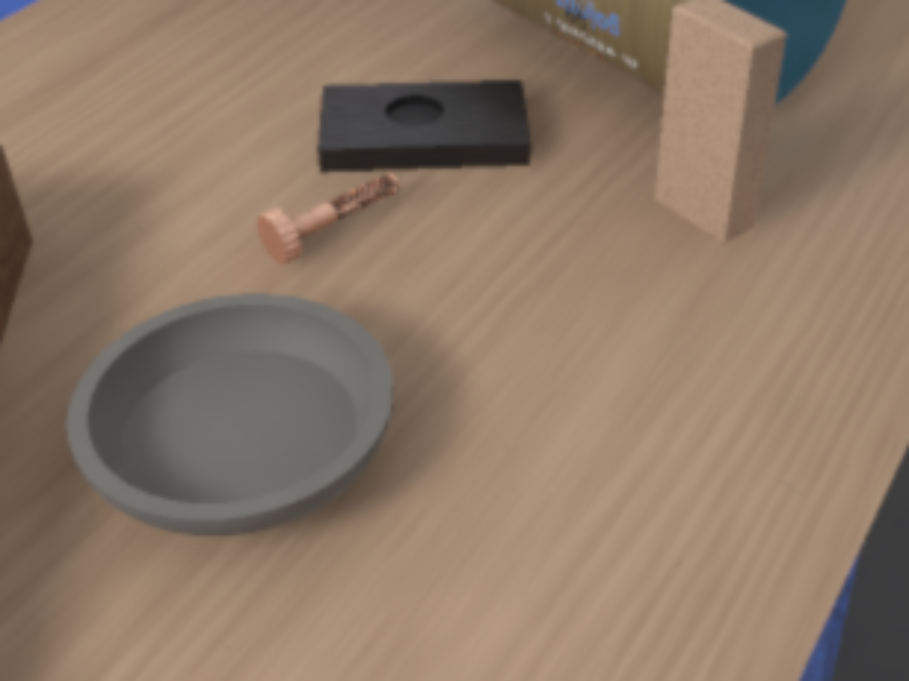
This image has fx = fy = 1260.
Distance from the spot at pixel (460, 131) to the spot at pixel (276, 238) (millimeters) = 70
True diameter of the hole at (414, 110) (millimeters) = 18
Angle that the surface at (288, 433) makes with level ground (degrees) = 0
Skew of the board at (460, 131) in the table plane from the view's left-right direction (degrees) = 2
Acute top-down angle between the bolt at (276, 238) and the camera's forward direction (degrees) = 52
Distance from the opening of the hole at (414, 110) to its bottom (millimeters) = 3
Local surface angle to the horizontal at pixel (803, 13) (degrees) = 90
